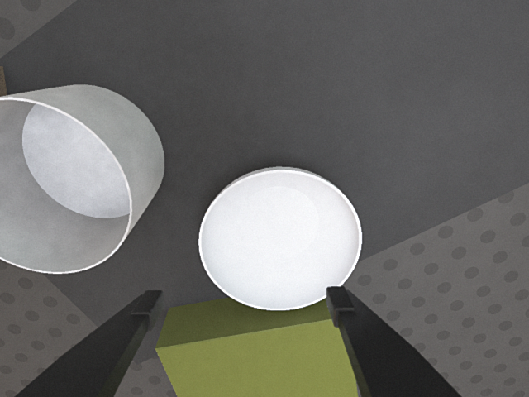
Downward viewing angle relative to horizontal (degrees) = 66
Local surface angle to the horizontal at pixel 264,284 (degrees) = 53
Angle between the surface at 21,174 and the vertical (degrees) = 1
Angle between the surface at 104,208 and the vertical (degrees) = 90
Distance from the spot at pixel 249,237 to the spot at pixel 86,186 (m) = 0.12
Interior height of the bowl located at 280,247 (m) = 0.03
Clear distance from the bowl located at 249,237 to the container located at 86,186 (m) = 0.03
